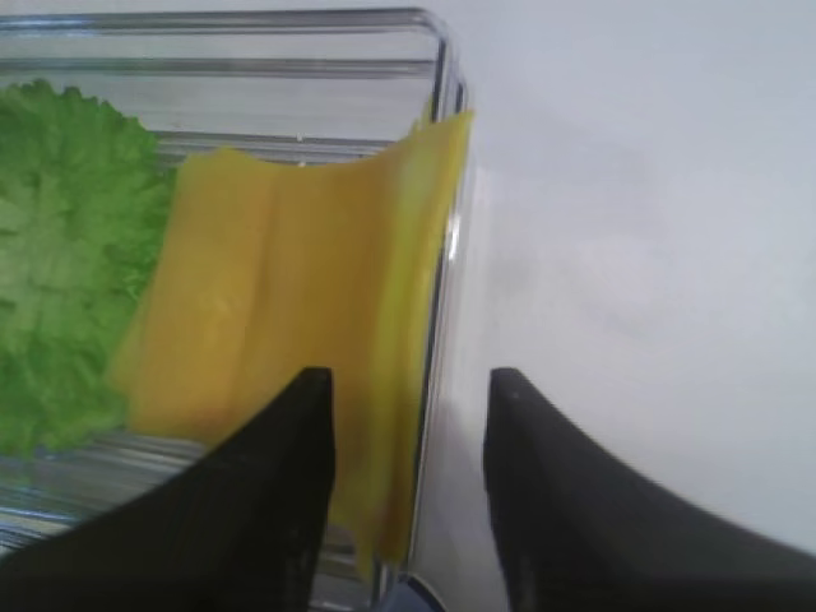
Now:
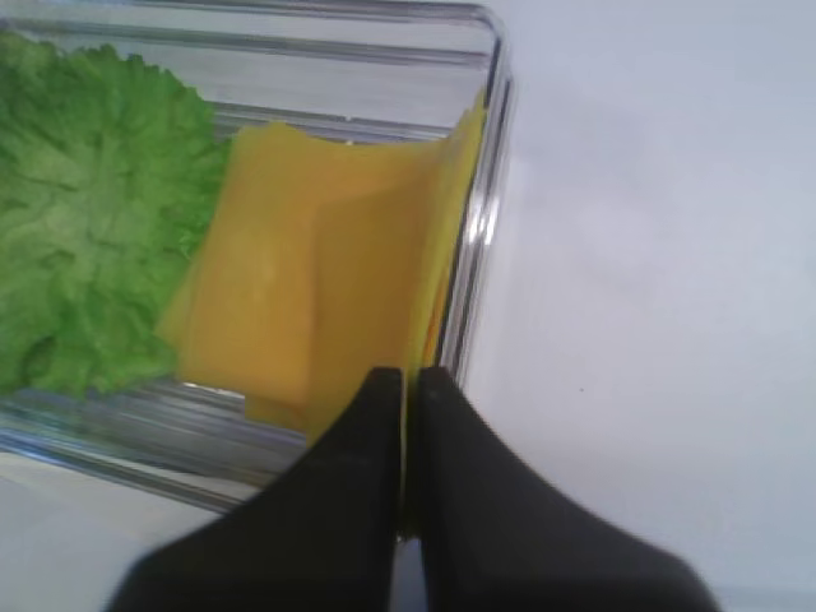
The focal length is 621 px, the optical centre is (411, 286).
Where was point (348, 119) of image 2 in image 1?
[299, 139]
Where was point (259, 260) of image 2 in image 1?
[210, 295]
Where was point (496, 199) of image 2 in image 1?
[458, 215]
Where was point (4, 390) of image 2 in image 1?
out of view
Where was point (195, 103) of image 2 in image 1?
[137, 134]
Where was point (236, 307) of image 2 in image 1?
[188, 348]
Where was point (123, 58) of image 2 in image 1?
[58, 92]
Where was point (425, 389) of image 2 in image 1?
on the gripper
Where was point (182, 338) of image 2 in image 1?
[133, 385]
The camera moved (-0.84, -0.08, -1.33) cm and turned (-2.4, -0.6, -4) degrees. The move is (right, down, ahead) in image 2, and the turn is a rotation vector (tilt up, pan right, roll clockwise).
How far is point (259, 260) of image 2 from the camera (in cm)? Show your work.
Match in image 1: (210, 295)
Lens distortion: small
With the camera's turn undone = (210, 295) rotated by (2.4, 0.6, 4) degrees = (218, 255)
Disparity in x = 218 - 259 = -41 px
Pixels from centre = 218 - 411 = -193 px
Depth = (focal length · move right - pixels from centre · move ahead) / disparity = (621 · (-0.84) - (-193) · (-1.33)) / (-41) = (-521.64 - 256.69) / (-41) = -778.33 / (-41) = 19.0 cm
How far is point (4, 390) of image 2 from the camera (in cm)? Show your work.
Match in image 1: out of view, so can't triangulate
Depth by eye ≈ 20.9 cm
